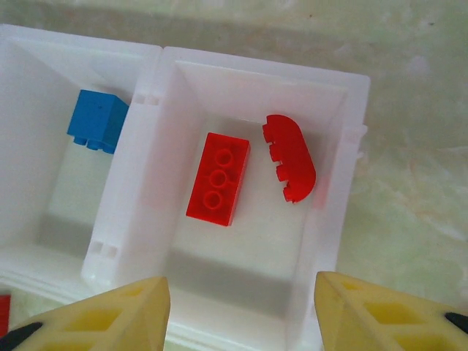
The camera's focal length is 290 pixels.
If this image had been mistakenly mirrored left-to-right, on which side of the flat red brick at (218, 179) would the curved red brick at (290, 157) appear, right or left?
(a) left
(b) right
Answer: (a)
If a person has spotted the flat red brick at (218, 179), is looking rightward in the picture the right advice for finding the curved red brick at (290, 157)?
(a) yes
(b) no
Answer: (a)
